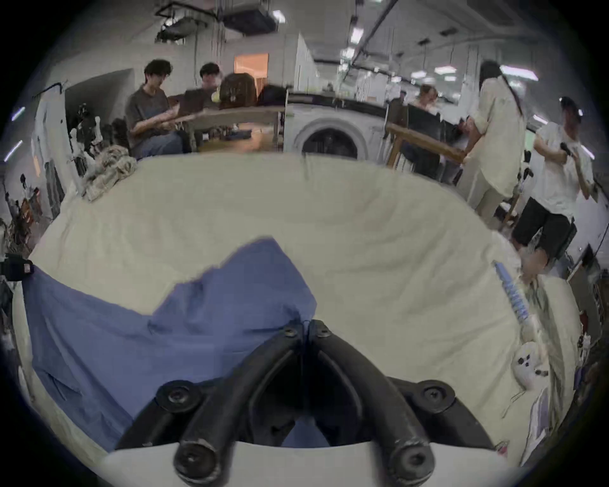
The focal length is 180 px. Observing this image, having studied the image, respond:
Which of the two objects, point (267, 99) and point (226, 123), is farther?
point (226, 123)

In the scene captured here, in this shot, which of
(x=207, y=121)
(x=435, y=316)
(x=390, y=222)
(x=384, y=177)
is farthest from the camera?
(x=207, y=121)

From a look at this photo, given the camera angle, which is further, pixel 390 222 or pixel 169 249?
pixel 390 222

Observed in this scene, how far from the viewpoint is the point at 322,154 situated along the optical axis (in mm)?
1044

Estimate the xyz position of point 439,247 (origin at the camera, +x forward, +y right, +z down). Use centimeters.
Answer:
(32.1, 29.2, 0.8)

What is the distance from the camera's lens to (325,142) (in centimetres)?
99.1

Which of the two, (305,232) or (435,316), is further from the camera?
(305,232)

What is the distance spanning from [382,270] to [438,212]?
0.35 metres

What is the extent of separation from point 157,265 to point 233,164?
0.44 m

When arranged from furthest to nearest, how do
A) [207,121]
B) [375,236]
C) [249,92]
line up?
[207,121] > [249,92] > [375,236]

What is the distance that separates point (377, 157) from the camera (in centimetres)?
98.3

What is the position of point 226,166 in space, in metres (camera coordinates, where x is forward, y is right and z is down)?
(0.539, -0.263, -0.262)

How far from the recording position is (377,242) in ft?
1.03

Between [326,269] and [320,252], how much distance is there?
3.5cm

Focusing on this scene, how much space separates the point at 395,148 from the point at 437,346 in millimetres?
1136

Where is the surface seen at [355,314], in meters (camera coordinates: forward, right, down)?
(0.213, 0.066, 0.091)

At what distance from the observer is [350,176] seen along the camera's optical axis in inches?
20.57

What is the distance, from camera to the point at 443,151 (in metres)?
0.81

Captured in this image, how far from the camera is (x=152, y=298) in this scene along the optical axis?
19.1cm

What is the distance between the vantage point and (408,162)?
164.7 centimetres

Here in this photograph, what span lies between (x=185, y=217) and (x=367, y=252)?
36.3cm

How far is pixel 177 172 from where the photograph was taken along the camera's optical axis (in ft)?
1.64

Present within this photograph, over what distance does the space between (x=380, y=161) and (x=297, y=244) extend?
1023mm
